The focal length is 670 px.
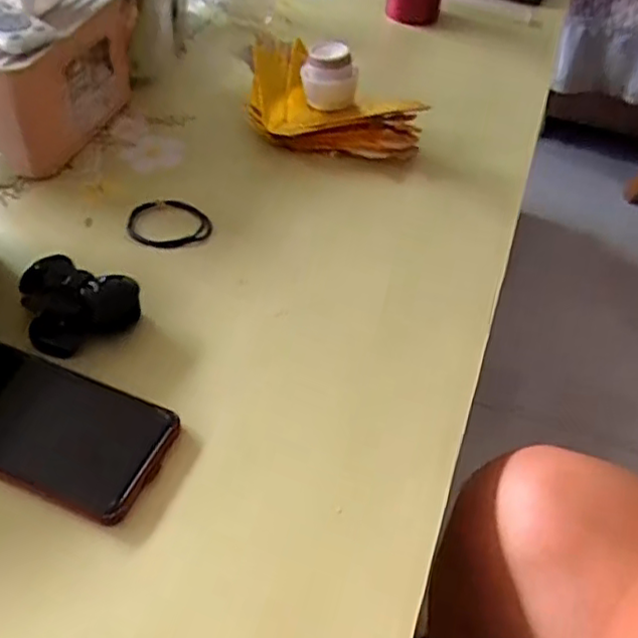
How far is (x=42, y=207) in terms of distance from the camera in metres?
0.546

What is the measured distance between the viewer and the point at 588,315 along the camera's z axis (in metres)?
1.400

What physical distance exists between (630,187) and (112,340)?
4.439 ft

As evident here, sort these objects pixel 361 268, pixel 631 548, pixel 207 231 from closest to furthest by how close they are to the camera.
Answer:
1. pixel 631 548
2. pixel 207 231
3. pixel 361 268

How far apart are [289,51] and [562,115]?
3.574 ft

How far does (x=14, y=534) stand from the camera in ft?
1.135

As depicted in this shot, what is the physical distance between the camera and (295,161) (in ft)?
2.053

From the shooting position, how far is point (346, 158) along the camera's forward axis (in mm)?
605

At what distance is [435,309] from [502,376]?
74.3 centimetres

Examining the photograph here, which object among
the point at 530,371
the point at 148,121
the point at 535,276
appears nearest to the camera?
the point at 148,121

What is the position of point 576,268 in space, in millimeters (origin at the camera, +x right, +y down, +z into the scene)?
(503, -99, 1300)

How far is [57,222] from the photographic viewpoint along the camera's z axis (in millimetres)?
537

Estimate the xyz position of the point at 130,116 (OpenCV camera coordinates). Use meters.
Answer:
(-0.181, -0.195, 0.639)

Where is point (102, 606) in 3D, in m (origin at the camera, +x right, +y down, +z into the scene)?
(-0.106, 0.141, 0.326)

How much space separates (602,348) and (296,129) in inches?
43.46

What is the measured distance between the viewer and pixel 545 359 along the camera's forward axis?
1474mm

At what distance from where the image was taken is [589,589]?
351 mm

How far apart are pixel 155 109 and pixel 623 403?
4.292 ft

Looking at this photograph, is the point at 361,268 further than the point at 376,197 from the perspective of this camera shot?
Yes

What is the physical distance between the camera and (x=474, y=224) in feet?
2.271

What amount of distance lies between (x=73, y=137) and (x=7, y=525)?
34.4 cm

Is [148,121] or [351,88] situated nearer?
[351,88]

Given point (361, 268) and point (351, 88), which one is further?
point (361, 268)
